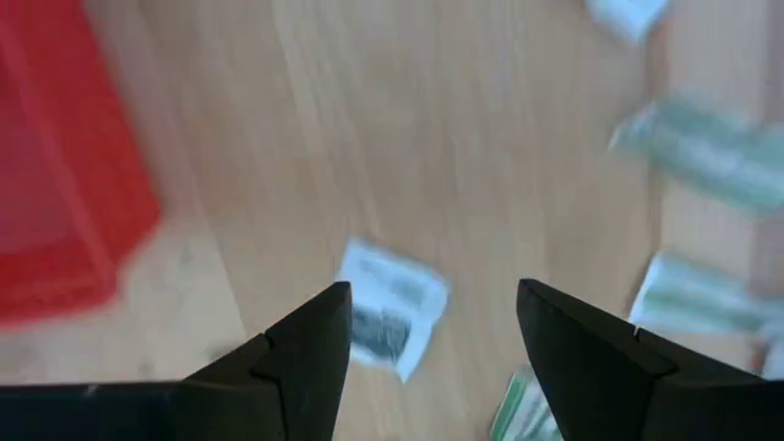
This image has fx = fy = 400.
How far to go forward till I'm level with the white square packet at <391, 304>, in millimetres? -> 58 millimetres
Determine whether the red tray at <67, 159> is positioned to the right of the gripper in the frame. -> no
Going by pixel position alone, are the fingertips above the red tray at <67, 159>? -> no
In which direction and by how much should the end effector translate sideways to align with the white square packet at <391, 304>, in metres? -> left 0.012 metres
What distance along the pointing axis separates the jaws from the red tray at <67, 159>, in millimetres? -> 8 millimetres
